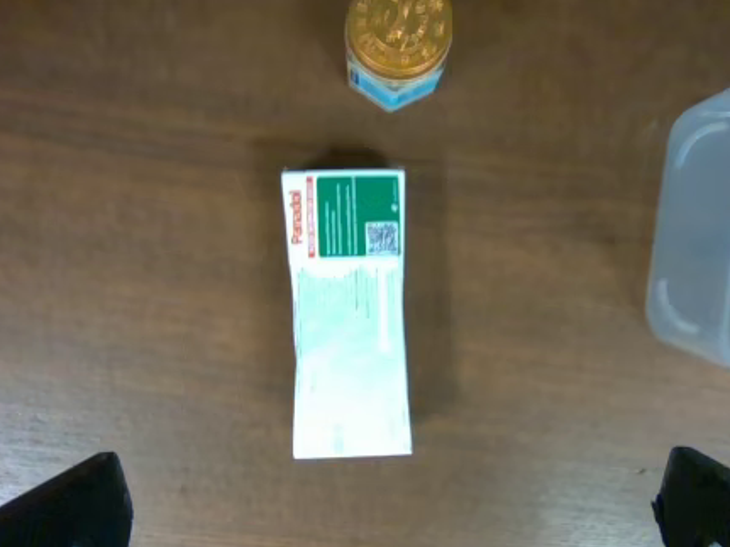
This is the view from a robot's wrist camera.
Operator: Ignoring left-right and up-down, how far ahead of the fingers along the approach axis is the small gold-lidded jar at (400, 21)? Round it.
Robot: 0.15 meters.
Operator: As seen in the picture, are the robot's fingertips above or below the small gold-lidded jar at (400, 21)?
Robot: Below.
